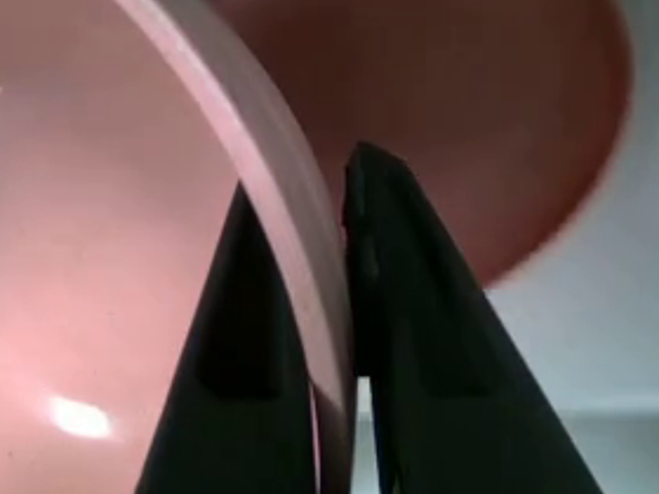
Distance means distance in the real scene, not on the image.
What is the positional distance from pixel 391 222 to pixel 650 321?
4.65 inches

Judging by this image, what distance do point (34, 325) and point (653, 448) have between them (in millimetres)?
371

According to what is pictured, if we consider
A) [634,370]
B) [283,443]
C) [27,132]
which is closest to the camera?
[283,443]

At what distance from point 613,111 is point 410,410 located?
16.4 cm

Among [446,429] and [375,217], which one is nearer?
[446,429]

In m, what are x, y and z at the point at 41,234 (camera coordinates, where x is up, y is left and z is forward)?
(0.002, 0.059, 0.152)

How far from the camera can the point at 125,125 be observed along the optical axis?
0.139m

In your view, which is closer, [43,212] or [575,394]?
[43,212]

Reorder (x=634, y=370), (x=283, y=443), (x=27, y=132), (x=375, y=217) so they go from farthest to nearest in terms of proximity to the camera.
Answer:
(x=634, y=370), (x=27, y=132), (x=375, y=217), (x=283, y=443)

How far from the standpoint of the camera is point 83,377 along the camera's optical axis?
15.7 centimetres

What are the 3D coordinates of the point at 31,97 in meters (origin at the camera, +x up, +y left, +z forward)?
(0.029, 0.058, 0.143)

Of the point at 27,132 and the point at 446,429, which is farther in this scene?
the point at 27,132

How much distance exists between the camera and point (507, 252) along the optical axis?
0.215 metres

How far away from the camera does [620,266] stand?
199 millimetres

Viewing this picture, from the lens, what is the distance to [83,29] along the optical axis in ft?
0.432

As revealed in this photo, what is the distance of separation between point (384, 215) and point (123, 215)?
66 millimetres

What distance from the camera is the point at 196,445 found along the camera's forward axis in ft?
0.237

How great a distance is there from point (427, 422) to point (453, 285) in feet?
0.064

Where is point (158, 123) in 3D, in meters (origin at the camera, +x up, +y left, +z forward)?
(0.022, 0.031, 0.136)

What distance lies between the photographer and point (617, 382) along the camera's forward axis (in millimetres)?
190

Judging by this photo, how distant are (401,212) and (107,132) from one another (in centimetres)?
6.8

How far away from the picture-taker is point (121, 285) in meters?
0.150

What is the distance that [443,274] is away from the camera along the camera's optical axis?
0.092m
